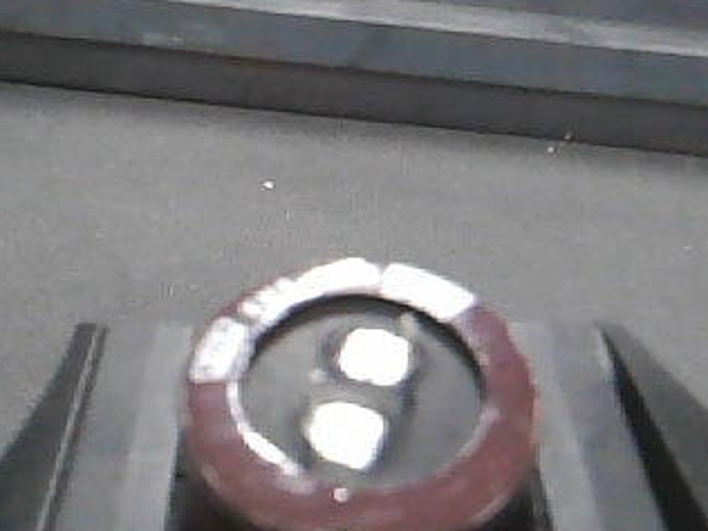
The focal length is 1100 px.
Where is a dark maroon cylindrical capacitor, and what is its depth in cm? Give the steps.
Pixel: (359, 406)
Edges: (189, 468), (532, 468)
Apparent size = 532 - 189 = 343 px
Real size: about 2.6 cm
Depth = focal length * real size / apparent size = 1100 * 2.6 / 343 = 8.3 cm
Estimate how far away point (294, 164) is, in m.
0.72
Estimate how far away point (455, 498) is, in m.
0.08
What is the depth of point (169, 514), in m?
0.08
